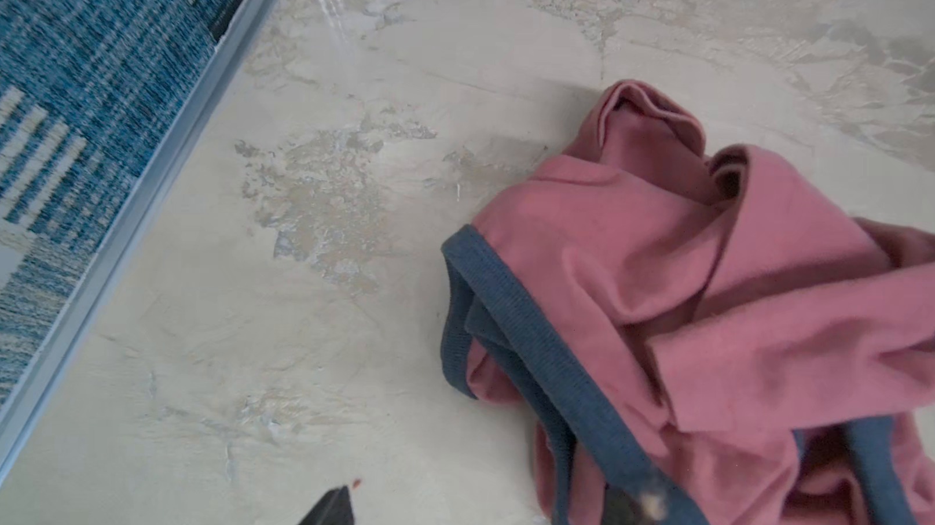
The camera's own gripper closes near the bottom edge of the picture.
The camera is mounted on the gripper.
For this frame, decide whether the end effector is aligned with the cloth at (702, 321) to within 4 cm.
[A] Yes
[B] No
B
Quick one: depth of the cloth at (702, 321)?
[A] 12.5 cm
[B] 3.5 cm
[C] 6.6 cm
A
